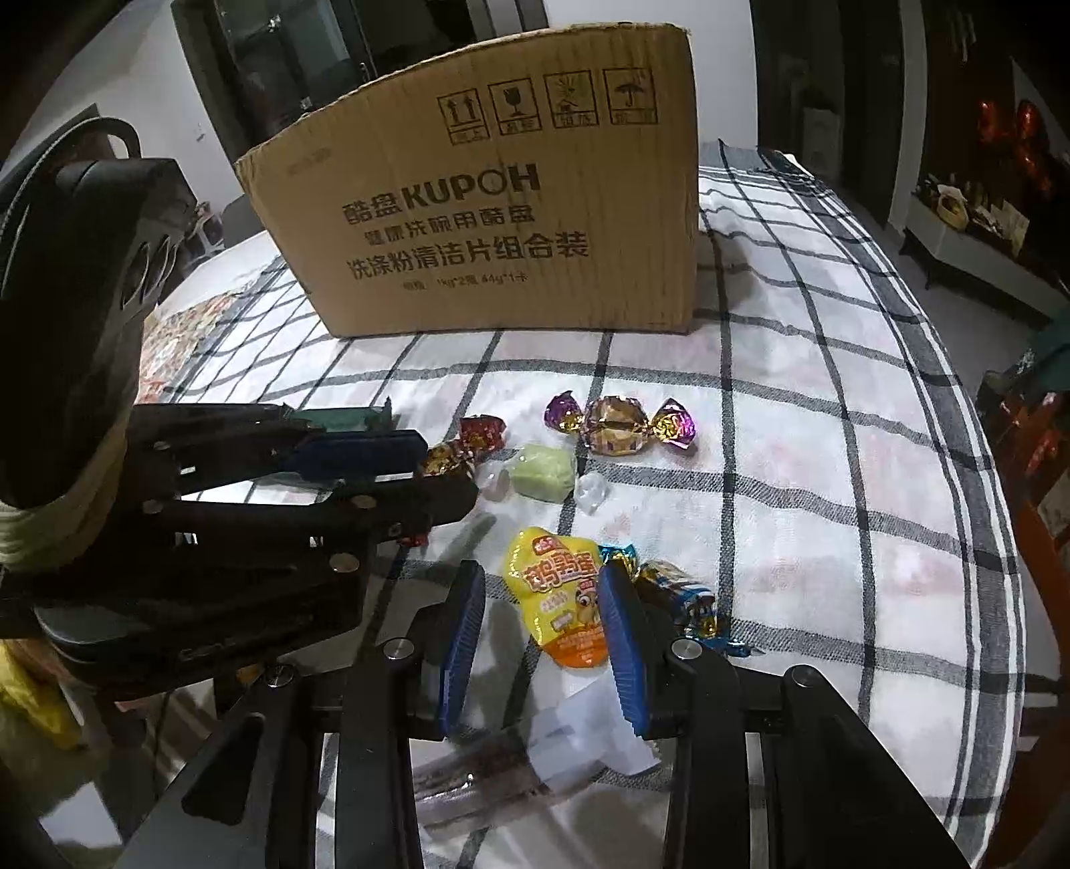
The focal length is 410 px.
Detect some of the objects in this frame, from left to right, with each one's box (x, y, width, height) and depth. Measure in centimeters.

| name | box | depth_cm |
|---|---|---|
| brown cardboard box | [237, 24, 461, 312] | 13.8 |
| clear plastic wrapper | [413, 670, 245, 166] | 9.4 |
| yellow snack packet | [503, 527, 104, 141] | 12.1 |
| green wrapped candy | [509, 444, 67, 59] | 15.4 |
| purple gold wrapped candy | [544, 391, 152, 65] | 15.1 |

